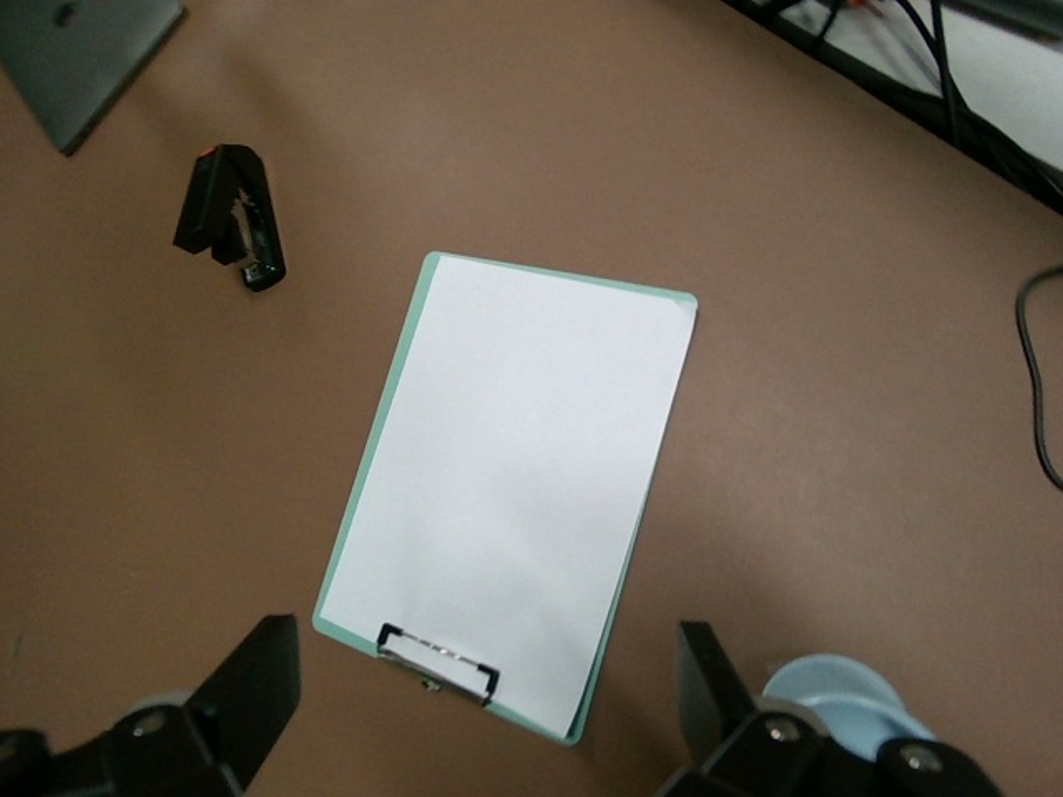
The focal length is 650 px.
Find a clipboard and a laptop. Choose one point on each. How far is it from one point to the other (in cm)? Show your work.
Clipboard: pixel (485, 543), depth: about 45.4 cm
Laptop: pixel (72, 53), depth: about 72.2 cm
Offset in the image plane: about 69.6 cm
Depth offset = 72.2 - 45.4 = 26.8 cm
Total distance = sqrt(offset in the image plane^2 + depth offset^2) = sqrt(69.6^2 + 26.8^2) = 74.6 cm
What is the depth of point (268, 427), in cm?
54.1
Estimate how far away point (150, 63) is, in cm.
69.0
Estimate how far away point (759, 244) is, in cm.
43.1
